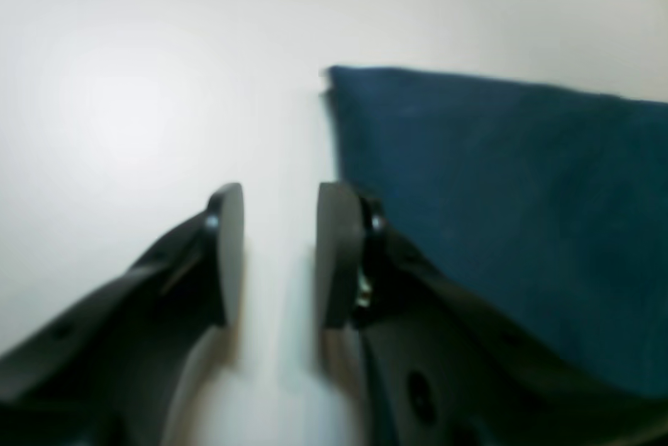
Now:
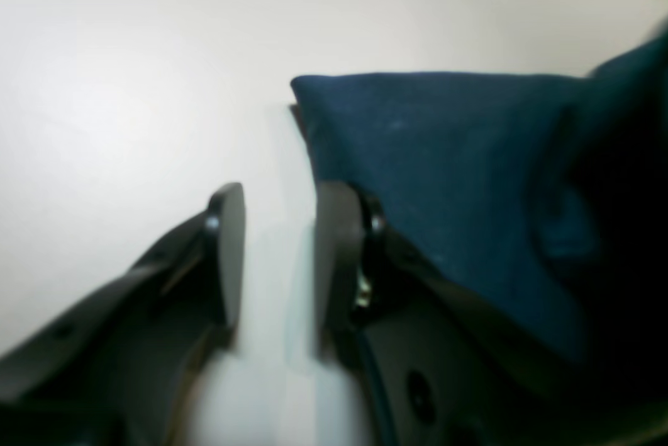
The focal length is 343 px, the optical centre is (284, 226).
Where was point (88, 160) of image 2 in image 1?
[134, 153]
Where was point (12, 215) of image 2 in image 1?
[71, 197]
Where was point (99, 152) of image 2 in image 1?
[143, 146]
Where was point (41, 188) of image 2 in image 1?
[95, 175]
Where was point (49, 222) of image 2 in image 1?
[101, 204]
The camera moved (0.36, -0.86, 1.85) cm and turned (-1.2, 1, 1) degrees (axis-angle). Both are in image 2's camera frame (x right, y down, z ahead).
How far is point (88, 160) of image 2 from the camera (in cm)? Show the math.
Match in image 1: (134, 153)
Lens distortion: small
Corrected for the turn = (134, 153) rotated by (1.2, -1, -1) degrees = (125, 148)
Parallax in x = 125 − 88 = 37 px
Pixels from centre = 125 − 284 = -159 px
Depth = (focal length × move right − pixels from centre × move ahead) ÷ parallax = (343 × 0.36 − (-159) × 1.85) ÷ 37 = (123.48 − (-294.15)) ÷ 37 = 417.63 ÷ 37 = 11.3 cm
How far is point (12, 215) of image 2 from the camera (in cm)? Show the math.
Match in image 1: (71, 197)
Lens distortion: small
Corrected for the turn = (71, 197) rotated by (1.2, -1, -1) degrees = (62, 193)
Parallax in x = 62 − 12 = 50 px
Pixels from centre = 62 − 284 = -222 px
Depth = (focal length × move right − pixels from centre × move ahead) ÷ parallax = (343 × 0.36 − (-222) × 1.85) ÷ 50 = (123.48 − (-410.7)) ÷ 50 = 534.18 ÷ 50 = 10.7 cm
